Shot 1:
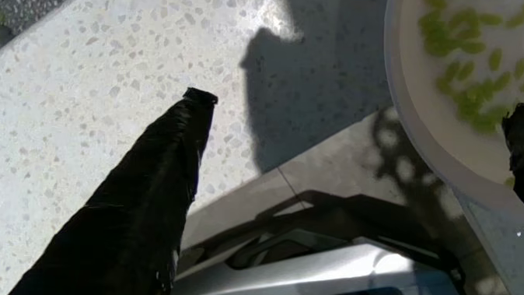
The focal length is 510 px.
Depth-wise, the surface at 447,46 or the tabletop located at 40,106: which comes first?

surface at 447,46

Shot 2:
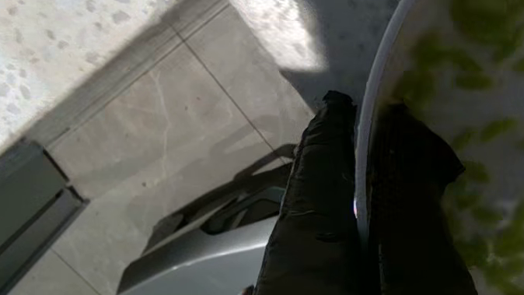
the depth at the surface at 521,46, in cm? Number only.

12.4

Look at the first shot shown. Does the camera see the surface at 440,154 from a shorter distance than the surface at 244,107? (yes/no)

yes

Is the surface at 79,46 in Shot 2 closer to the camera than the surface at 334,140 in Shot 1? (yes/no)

yes

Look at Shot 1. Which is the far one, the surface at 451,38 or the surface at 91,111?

surface at 91,111

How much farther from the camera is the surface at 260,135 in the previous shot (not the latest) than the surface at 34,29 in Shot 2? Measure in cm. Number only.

7.4

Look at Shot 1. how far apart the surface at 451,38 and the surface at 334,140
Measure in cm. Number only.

6.2

